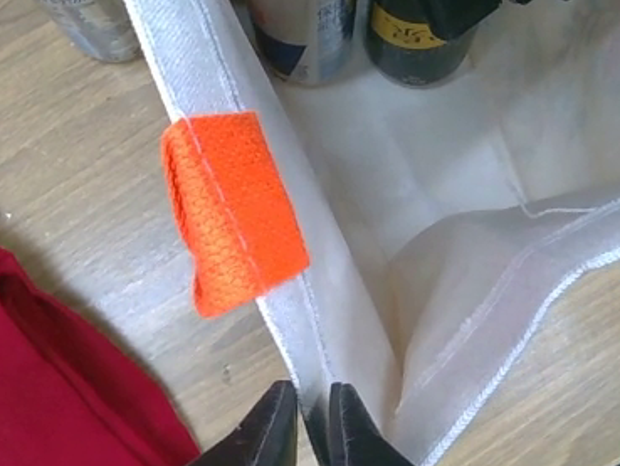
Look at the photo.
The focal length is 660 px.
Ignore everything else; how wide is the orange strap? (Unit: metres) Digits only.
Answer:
0.024
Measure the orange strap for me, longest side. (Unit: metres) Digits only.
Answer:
0.038
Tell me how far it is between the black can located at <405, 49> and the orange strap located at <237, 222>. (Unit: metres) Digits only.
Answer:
0.214
